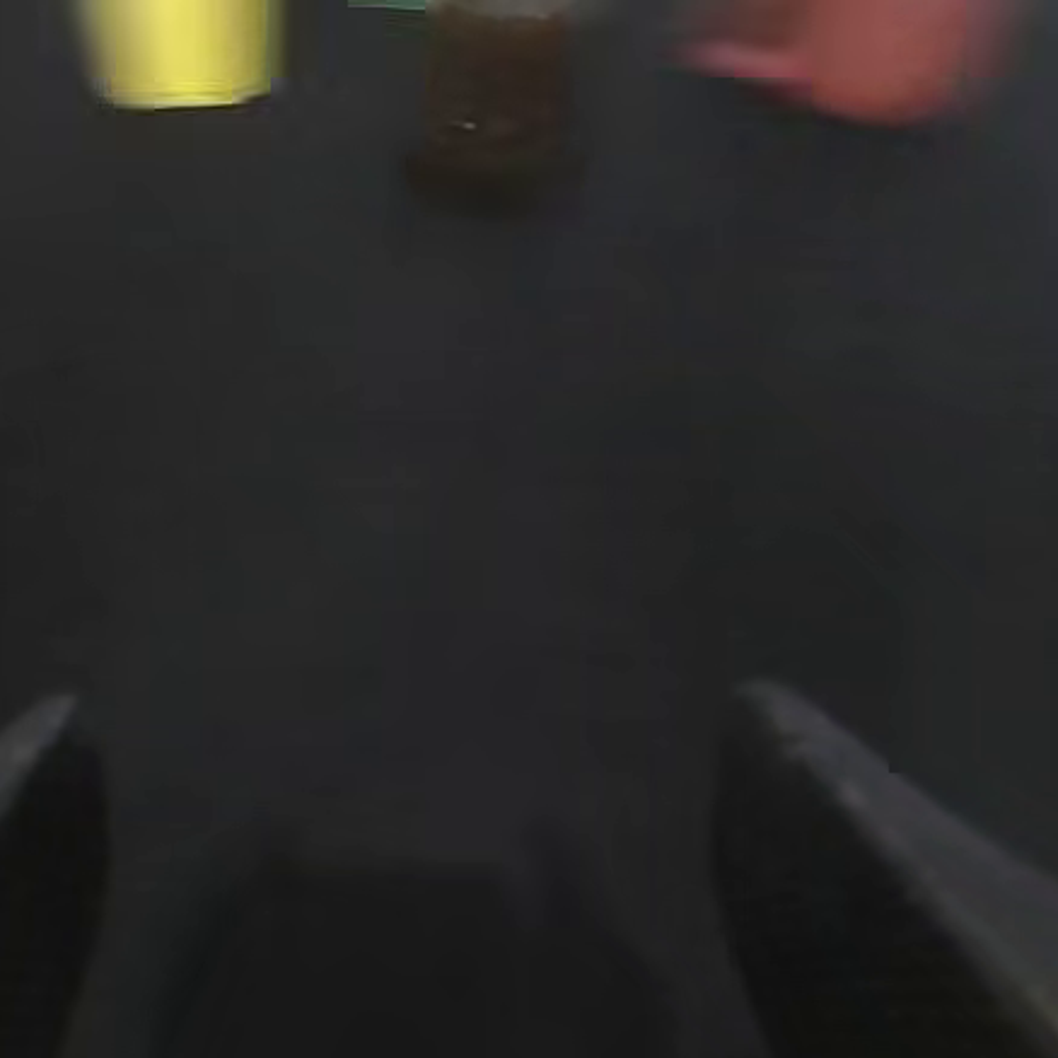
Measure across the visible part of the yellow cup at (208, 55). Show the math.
Physical size ≈ 7.2 cm
Endpoints: (85, 55), (276, 55)
Size in pixels = 276 - 85 = 191 px
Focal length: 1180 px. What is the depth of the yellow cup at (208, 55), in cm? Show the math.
Depth = focal length * physical size / size in pixels = 1180 * 7.2 / 191 = 44.5 cm
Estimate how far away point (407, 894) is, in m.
0.258
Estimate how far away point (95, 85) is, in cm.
43.8
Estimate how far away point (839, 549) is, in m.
0.315
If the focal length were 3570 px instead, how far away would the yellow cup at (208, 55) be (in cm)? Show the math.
Depth = focal length * physical size / size in pixels = 3570 * 7.2 / 191 = 134.6 cm
